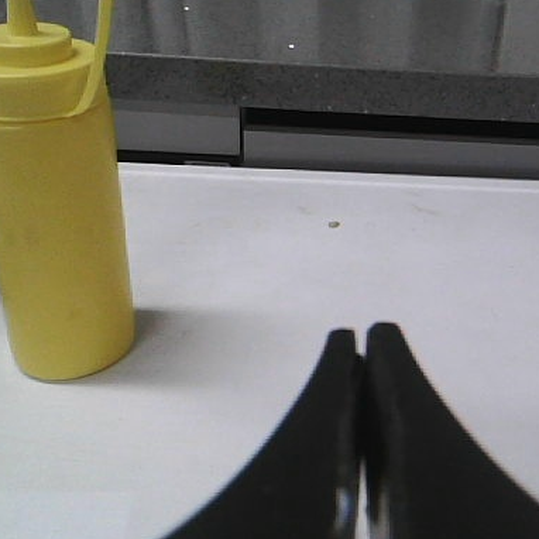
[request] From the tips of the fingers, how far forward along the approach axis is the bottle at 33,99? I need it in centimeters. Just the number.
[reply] 18.8
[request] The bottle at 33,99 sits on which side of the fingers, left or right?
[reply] left
